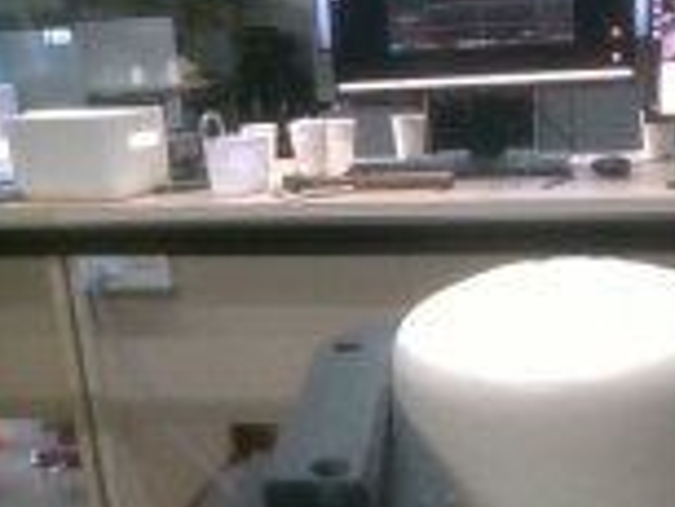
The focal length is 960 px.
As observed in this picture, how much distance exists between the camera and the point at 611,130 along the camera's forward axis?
2.019m

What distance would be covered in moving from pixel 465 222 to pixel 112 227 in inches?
17.15

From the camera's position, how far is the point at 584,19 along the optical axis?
1.813 meters

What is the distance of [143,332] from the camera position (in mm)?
1790

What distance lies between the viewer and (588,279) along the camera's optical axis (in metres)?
0.093

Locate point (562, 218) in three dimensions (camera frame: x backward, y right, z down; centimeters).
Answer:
(-112.9, 27.0, -4.2)

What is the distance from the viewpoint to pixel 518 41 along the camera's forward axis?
73.01 inches

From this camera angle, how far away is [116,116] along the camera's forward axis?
5.747 ft

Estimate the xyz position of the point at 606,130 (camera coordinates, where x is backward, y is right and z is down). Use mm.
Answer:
(-2021, 578, -265)

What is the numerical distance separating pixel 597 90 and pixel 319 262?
655 mm

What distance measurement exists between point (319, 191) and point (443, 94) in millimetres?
413

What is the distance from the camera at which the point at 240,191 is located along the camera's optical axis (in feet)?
5.677

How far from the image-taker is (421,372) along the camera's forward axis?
3.36 inches

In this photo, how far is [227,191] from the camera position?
1.731 metres

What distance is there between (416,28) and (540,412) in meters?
1.879

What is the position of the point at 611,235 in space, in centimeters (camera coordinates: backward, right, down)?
(-111.4, 32.6, -2.2)

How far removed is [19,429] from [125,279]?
1016 mm
